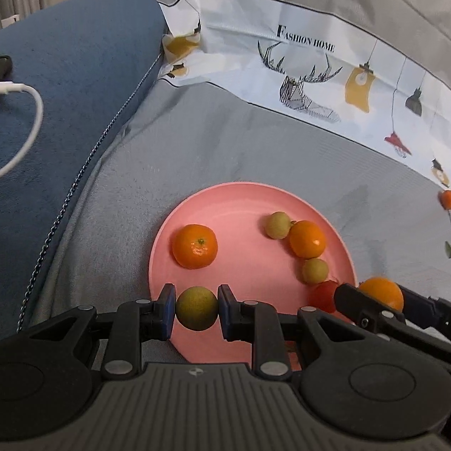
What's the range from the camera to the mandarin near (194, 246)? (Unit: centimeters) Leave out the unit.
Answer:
22.1
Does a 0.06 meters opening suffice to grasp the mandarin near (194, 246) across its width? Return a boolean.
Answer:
True
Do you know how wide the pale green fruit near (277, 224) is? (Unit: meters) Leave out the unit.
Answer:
0.029
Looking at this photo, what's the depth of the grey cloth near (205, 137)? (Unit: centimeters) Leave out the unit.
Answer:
33.0
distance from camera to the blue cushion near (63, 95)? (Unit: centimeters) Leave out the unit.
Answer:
18.2
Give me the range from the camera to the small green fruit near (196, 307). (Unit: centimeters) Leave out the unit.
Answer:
12.1
